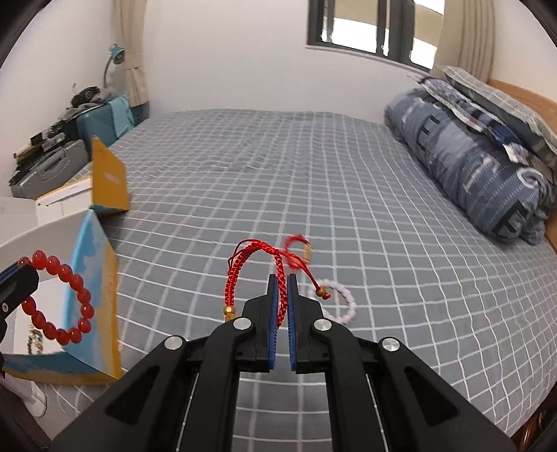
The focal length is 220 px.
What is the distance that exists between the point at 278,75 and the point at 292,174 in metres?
0.698

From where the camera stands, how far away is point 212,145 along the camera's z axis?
788mm

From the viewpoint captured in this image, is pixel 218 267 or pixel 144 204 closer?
pixel 218 267

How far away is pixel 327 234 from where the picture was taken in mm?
404

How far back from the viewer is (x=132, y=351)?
0.205 meters

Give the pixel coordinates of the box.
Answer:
[90, 281]

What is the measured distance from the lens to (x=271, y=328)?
0.080 metres

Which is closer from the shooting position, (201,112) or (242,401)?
(242,401)

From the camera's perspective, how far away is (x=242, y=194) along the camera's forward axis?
20.20 inches

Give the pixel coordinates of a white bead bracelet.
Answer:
(339, 298)

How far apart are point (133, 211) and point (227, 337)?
0.500 m

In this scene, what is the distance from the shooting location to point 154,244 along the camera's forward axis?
358mm

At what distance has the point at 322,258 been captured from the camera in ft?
1.160

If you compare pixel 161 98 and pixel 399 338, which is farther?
pixel 161 98

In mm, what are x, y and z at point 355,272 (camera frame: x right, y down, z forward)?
(123, 75, 330)

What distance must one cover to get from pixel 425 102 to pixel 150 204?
42.19 inches

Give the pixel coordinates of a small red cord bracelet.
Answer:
(298,247)

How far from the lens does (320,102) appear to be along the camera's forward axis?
3.272ft

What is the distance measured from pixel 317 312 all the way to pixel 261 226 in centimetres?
33.4

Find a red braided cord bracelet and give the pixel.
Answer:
(250,266)

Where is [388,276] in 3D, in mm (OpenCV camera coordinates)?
(181, 83, 322)
